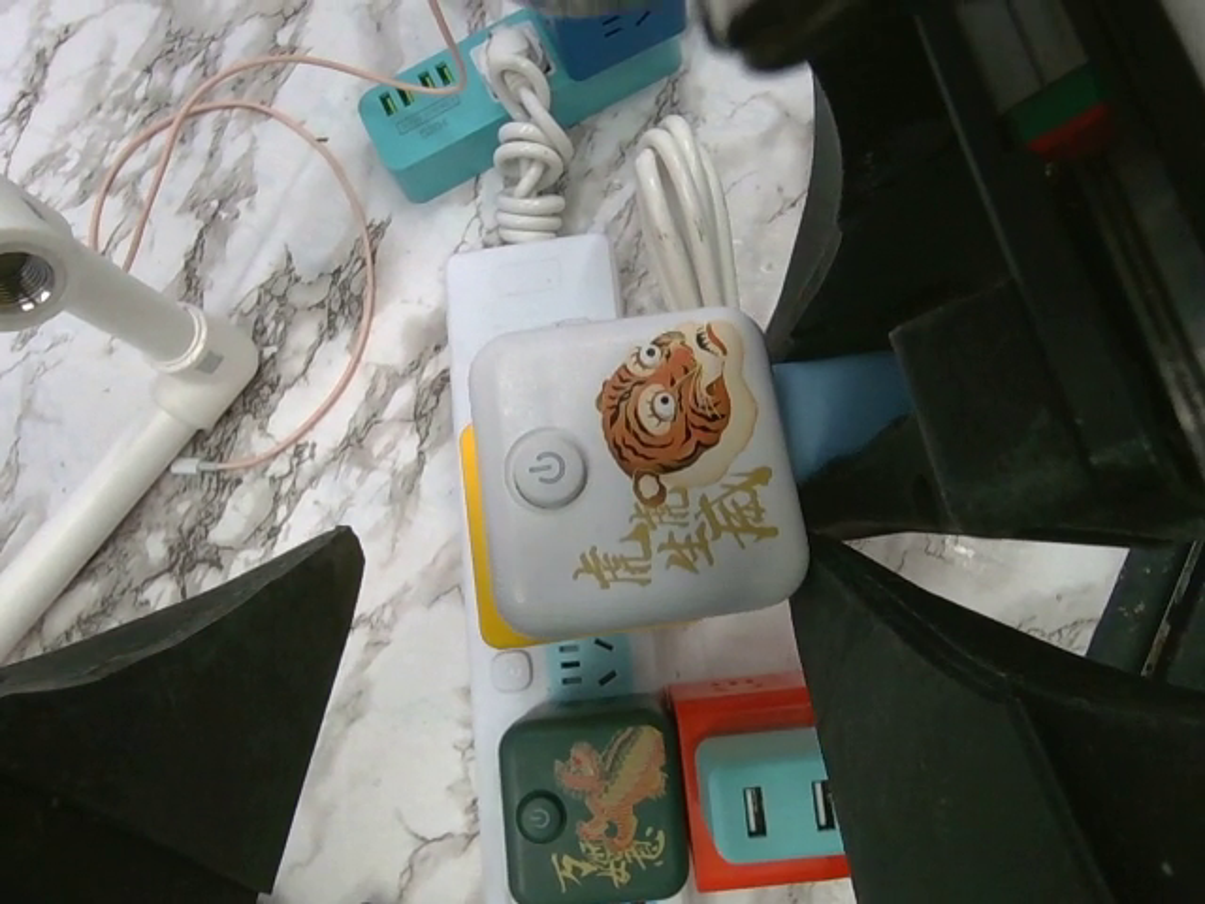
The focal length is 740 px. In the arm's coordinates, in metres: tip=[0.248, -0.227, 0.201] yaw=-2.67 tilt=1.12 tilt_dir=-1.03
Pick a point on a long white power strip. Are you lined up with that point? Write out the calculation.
Long white power strip: pixel (562, 281)
Going straight down, the gripper lands at: (576, 553)
Offset right in the picture ≈ -0.036 m
Offset up in the picture ≈ 0.136 m
Picture right, in the arm's axes = (cos(yaw), sin(yaw)) = (cos(-2.67), sin(-2.67)) = (-0.891, -0.454)
Picture up, in the arm's axes = (-sin(yaw), cos(yaw)) = (0.454, -0.891)
Move = offset right * picture right + offset up * picture up = -0.036 * (-0.891, -0.454) + 0.136 * (0.454, -0.891) = (0.094, -0.105) m
Target = tip + move = (0.248, -0.227) + (0.094, -0.105) = (0.342, -0.332) m
Distance to move = sqrt(0.094^2 + (-0.105)^2) = 0.141 m
Lined up (within 0.02 m)? 0.141 >= 0.02, so no
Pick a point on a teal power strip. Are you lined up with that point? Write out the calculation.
Teal power strip: pixel (437, 142)
Going straight down, the gripper lands at: (576, 553)
Offset right in the picture ≈ -0.098 m
Offset up in the picture ≈ 0.216 m
Picture right, in the arm's axes = (cos(yaw), sin(yaw)) = (cos(-2.67), sin(-2.67)) = (-0.891, -0.454)
Picture up, in the arm's axes = (-sin(yaw), cos(yaw)) = (0.454, -0.891)
Move = offset right * picture right + offset up * picture up = -0.098 * (-0.891, -0.454) + 0.216 * (0.454, -0.891) = (0.185, -0.148) m
Target = tip + move = (0.248, -0.227) + (0.185, -0.148) = (0.433, -0.375) m
Distance to move = sqrt(0.185^2 + (-0.148)^2) = 0.237 m
Lined up (within 0.02 m)? 0.237 >= 0.02, so no
